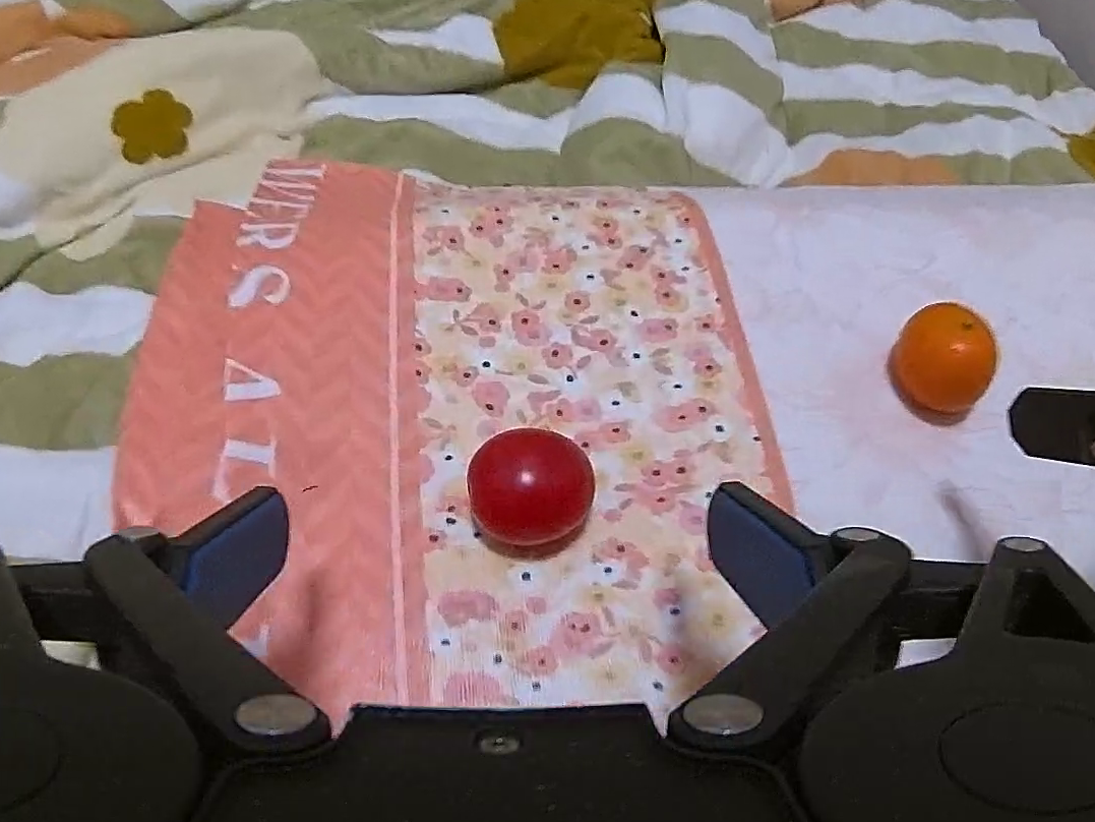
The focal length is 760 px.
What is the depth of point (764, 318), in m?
0.25
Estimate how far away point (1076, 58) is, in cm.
86.9
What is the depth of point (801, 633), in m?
0.07
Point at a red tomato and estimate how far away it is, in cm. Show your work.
Pixel: (532, 485)
Edges: (468, 487), (594, 487)
Apparent size = 594 - 468 = 126 px
Actual size: about 3.3 cm
Depth = focal length * actual size / apparent size = 760 * 3.3 / 126 = 19.9 cm
